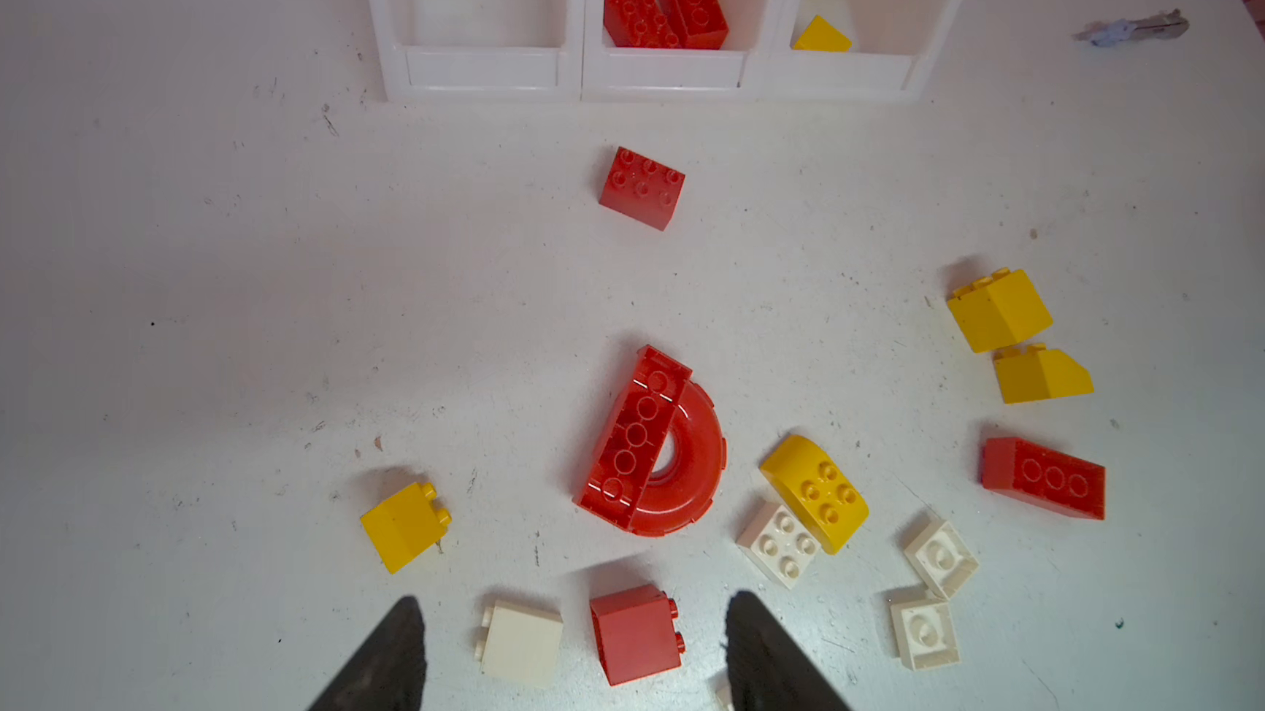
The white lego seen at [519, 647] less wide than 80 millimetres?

Yes

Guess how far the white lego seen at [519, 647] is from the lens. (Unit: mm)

258 millimetres

